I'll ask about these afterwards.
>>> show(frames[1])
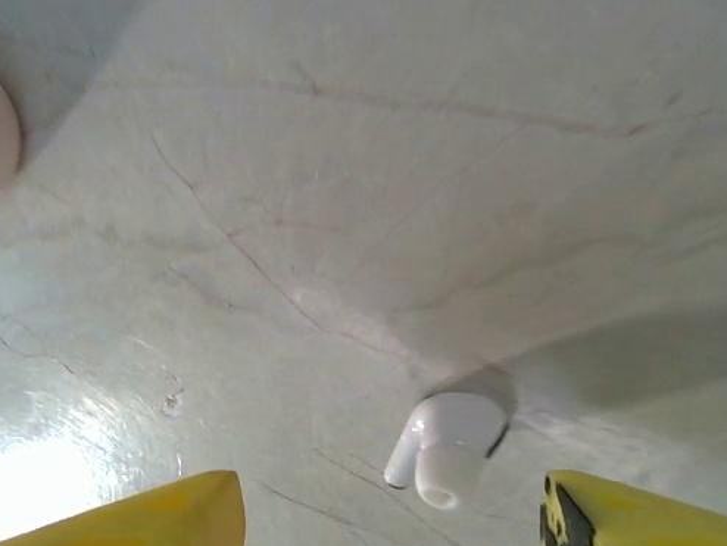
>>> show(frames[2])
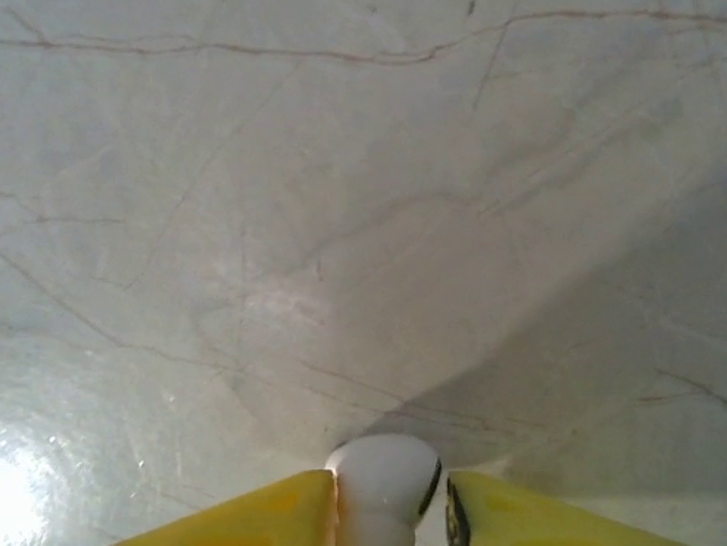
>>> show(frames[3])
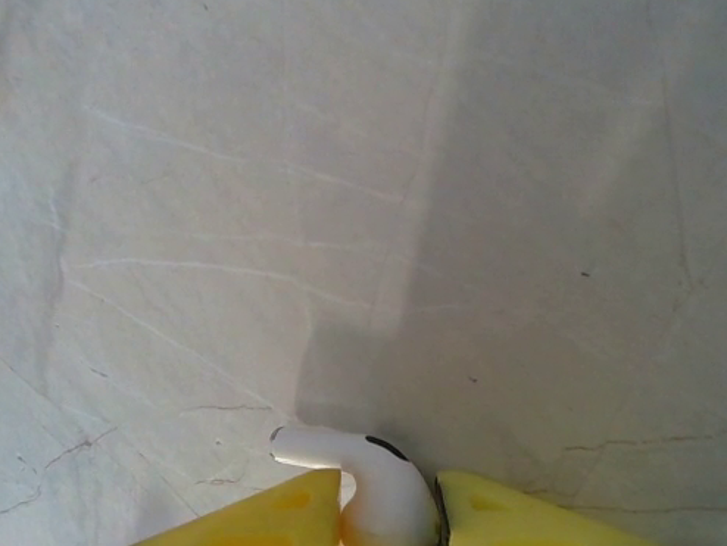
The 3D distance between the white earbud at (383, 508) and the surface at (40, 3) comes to 10.1 cm.
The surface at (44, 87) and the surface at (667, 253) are 10.7 cm apart.
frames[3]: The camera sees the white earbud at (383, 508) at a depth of 8.4 cm.
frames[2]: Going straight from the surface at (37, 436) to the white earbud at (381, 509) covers 7.8 cm.
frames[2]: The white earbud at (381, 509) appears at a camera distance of 8.8 cm.
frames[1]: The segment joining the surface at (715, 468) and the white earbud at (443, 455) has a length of 4.9 cm.
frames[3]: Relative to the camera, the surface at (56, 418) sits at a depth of 14.2 cm.
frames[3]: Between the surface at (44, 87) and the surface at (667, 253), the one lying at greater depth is the surface at (44, 87).
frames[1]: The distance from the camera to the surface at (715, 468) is 10.1 cm.
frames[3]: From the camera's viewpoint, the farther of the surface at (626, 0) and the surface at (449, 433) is the surface at (449, 433).
